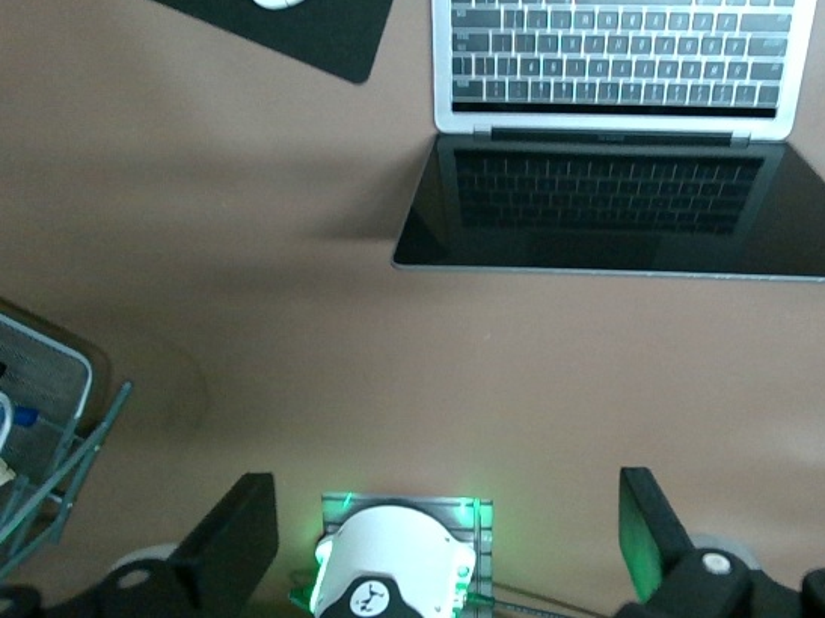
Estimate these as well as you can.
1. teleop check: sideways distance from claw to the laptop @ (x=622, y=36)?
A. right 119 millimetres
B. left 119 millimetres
A.
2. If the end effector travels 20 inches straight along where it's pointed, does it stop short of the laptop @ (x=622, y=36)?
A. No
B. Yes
A.
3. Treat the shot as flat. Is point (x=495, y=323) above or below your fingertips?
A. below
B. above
B.
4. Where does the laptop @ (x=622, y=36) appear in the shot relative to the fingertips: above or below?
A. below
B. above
B.
